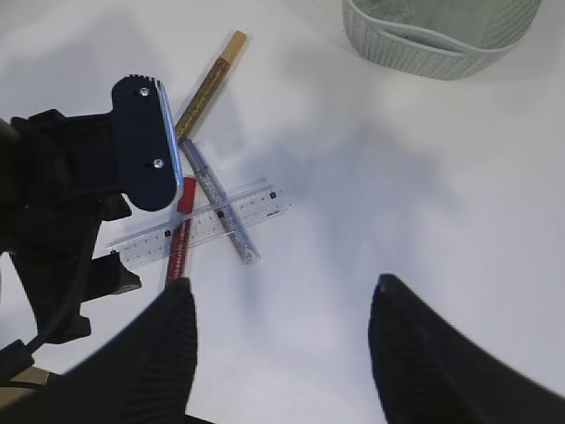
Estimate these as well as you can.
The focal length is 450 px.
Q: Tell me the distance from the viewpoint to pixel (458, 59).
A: About 356 mm.
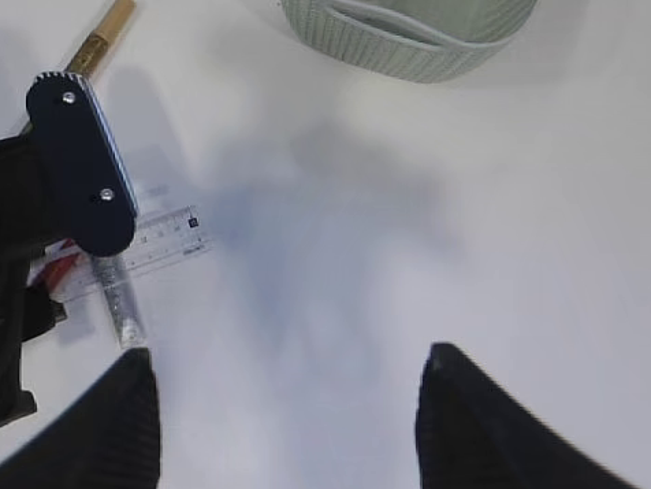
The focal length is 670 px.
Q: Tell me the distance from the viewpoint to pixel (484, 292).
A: About 435 mm.
